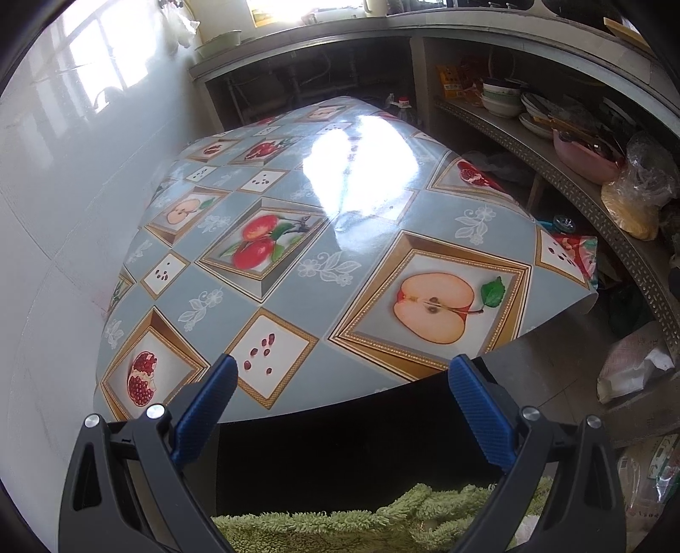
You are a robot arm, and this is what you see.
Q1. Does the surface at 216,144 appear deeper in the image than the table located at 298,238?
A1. Yes

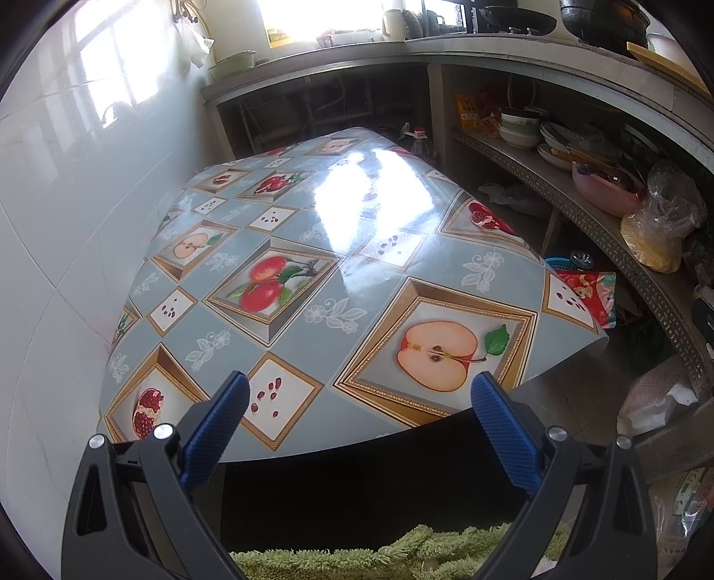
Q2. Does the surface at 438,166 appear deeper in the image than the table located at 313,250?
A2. Yes

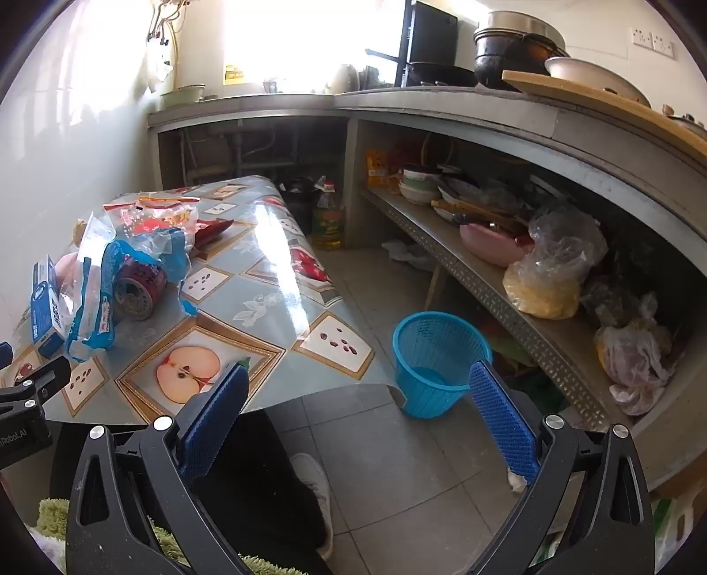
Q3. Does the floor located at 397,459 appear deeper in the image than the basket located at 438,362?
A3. No

